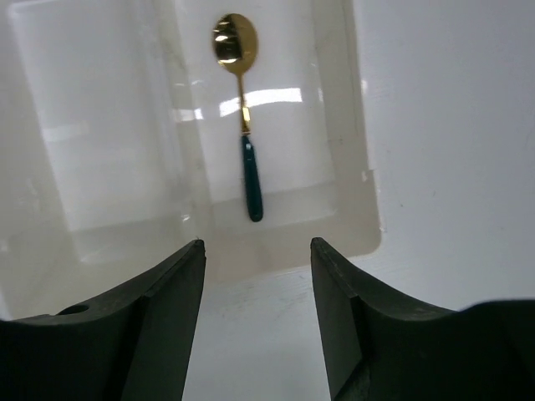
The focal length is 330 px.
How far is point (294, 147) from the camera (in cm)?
31.6
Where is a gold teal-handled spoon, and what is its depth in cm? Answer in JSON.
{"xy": [235, 33], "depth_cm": 29.0}
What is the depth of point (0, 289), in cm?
22.8
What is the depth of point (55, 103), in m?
0.29
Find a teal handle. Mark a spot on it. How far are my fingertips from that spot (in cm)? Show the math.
Where the fingertips would meet: at (257, 245), depth: about 14.9 cm
Teal handle: at (253, 192), depth: about 30.8 cm
Ahead = object depth - fingertip depth = 30.8 - 14.9 = 15.9 cm
Right of the fingertips: about -0.9 cm
Down from the fingertips: about -2.9 cm
Distance = sqrt(ahead^2 + right^2 + down^2) = sqrt(15.9^2 + (-0.9)^2 + (-2.9)^2) = 16.2 cm
